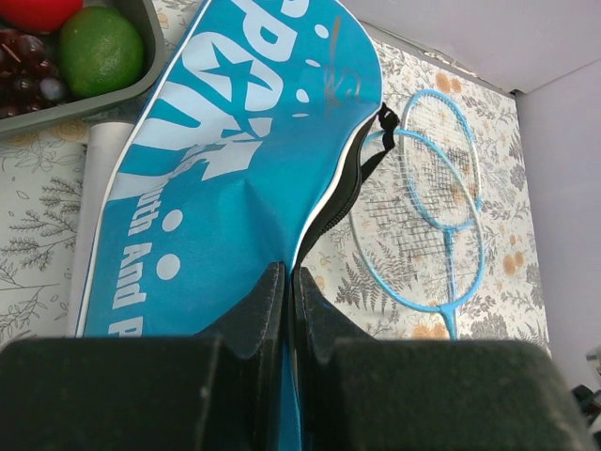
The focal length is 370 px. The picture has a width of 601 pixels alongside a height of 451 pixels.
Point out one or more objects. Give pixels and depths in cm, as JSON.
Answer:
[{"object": "lime", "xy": [99, 53], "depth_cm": 30.0}]

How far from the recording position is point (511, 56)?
0.699 m

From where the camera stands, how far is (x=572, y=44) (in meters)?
0.671

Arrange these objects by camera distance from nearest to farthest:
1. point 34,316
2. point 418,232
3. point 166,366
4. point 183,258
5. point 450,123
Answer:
point 166,366 < point 183,258 < point 34,316 < point 418,232 < point 450,123

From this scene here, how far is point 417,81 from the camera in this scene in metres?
0.617

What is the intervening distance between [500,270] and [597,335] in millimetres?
244

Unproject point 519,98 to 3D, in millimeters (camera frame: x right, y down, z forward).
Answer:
(520, -300, 835)

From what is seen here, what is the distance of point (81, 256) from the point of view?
29.6 centimetres

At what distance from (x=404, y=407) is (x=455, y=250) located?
0.624 meters

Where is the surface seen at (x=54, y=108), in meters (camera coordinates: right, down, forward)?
(-0.178, -0.090, 0.272)

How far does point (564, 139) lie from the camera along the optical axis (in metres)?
0.755

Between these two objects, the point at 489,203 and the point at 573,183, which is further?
the point at 573,183

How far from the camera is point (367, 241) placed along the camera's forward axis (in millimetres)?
500

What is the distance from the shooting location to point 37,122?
0.264 metres

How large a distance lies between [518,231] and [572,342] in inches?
9.73

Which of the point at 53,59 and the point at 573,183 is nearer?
the point at 53,59

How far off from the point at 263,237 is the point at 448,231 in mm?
517

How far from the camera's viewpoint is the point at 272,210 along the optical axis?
0.513 feet
